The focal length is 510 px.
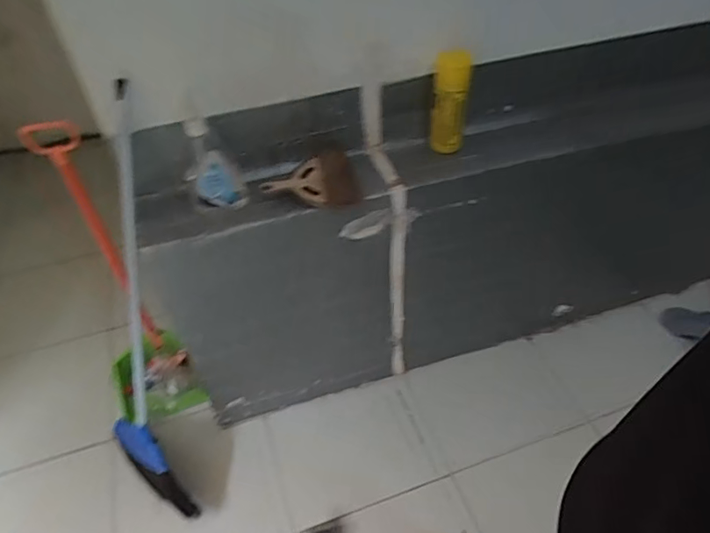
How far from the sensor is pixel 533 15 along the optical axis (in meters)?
0.840

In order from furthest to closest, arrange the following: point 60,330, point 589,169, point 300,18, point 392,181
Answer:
point 60,330 → point 589,169 → point 392,181 → point 300,18

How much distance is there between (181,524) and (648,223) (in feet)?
4.551

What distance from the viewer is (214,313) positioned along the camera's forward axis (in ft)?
3.553

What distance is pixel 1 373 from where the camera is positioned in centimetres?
147.6

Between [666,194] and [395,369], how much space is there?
82.4 centimetres

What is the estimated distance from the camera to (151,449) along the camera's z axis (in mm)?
1136

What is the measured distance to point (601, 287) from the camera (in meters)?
1.460

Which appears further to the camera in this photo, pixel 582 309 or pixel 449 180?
pixel 582 309

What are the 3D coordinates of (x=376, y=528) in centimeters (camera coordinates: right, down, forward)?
(5.0, 59.6, 115.9)

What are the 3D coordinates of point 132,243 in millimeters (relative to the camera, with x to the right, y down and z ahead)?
(-408, -43, 941)

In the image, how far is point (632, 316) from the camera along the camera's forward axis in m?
1.553

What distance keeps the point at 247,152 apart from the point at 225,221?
0.141 m

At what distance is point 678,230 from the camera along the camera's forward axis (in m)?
1.401

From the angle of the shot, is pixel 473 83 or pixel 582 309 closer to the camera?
pixel 473 83

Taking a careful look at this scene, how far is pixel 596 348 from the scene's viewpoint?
62.24 inches

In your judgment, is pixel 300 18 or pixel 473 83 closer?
pixel 300 18

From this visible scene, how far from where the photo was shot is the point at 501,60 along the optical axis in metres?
0.997

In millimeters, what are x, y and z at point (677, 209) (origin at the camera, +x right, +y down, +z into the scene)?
(844, -150, 1339)

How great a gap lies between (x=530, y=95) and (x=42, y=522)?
1.428m

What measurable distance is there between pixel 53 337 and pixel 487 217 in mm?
1505

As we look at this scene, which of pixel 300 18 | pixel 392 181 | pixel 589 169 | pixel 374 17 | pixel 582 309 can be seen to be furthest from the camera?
pixel 582 309

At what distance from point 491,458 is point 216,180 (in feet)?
3.027
